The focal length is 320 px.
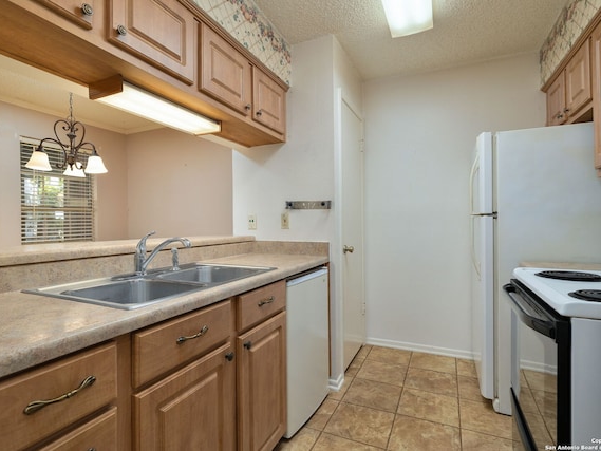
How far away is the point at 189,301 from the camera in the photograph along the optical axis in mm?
983

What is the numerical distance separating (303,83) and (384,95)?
0.93 metres

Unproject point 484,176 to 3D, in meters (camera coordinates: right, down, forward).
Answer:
(1.06, -0.28, 1.85)

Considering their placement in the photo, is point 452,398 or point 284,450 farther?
point 452,398

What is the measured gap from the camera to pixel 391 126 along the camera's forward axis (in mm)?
2804

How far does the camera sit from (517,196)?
1741 millimetres

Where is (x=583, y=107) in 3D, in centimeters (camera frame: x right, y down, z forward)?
(157, -66, 177)

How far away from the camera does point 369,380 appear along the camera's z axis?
7.35 feet

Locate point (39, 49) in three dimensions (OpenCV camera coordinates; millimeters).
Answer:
(-881, -596, 1064)

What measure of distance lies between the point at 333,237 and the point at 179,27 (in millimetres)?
1441

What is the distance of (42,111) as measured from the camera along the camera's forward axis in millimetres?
3716

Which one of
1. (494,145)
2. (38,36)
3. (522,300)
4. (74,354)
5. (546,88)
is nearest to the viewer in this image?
(74,354)

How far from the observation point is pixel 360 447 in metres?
1.57

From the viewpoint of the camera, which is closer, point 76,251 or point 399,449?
point 76,251

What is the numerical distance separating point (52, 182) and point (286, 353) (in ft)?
12.9

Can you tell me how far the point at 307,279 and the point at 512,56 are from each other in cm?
236

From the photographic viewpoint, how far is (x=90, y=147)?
4.28m

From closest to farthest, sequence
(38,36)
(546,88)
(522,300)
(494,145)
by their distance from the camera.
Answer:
(38,36) < (522,300) < (494,145) < (546,88)

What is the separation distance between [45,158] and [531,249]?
3.76 meters

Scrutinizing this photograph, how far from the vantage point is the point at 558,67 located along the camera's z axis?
2063mm

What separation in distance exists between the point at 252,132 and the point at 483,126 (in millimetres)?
1844

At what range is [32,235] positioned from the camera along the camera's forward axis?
3.68 metres
